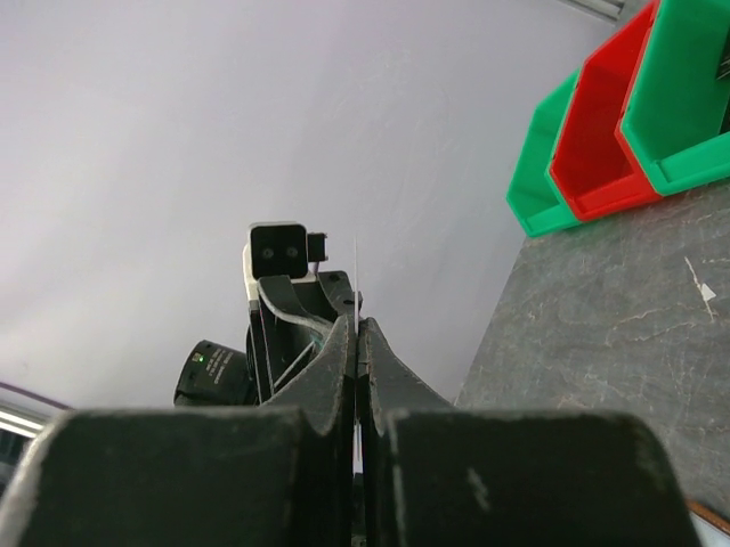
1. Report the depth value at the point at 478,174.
The depth is 75.0 cm.
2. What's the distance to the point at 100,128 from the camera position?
Depth: 73.4 cm.
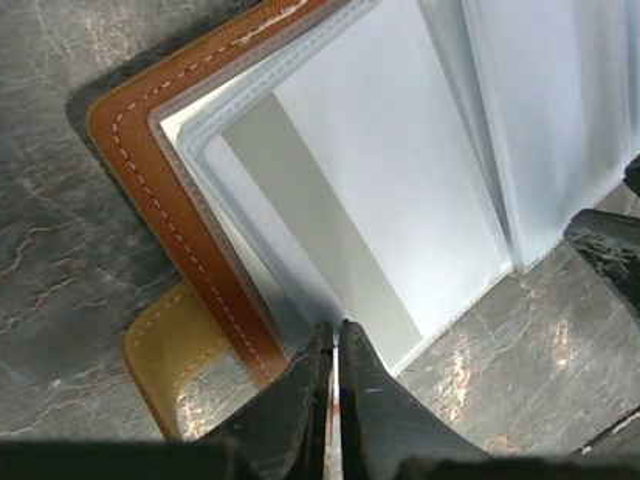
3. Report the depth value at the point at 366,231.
The depth is 14.3 cm.
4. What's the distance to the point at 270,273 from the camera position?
Depth: 13.2 cm.
